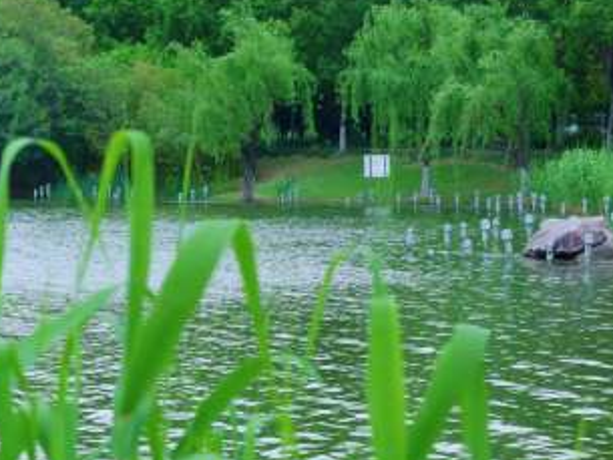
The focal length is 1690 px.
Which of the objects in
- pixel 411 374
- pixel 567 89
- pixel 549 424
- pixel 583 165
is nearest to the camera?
pixel 549 424

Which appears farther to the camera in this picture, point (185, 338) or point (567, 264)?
point (567, 264)

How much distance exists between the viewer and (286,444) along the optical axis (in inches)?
114

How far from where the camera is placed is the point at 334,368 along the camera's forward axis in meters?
17.6

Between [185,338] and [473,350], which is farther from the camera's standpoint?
[185,338]

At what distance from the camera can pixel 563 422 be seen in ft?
45.1

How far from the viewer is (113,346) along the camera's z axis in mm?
19245

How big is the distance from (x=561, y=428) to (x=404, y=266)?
1585cm

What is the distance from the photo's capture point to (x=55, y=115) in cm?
6460

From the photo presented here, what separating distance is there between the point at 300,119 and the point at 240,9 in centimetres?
580

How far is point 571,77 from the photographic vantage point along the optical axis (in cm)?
6192

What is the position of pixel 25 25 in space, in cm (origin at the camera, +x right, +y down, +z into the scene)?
(-1110, -809, 6652)

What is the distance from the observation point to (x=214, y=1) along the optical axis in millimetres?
74122

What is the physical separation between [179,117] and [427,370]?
40.8 m

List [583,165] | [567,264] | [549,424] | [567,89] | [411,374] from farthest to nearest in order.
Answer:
[567,89] > [583,165] > [567,264] > [411,374] > [549,424]

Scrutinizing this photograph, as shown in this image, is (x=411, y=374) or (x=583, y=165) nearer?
(x=411, y=374)

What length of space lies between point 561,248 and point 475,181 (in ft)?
84.4

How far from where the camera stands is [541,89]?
52937mm

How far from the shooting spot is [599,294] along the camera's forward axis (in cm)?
2466

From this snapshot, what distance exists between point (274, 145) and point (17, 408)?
64309 millimetres

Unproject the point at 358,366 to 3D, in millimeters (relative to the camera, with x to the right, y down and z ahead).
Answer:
(543, 1421, 17610)

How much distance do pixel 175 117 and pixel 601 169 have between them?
2081cm

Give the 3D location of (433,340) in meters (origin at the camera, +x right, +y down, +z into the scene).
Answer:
(1.43, 1.25, 19.11)
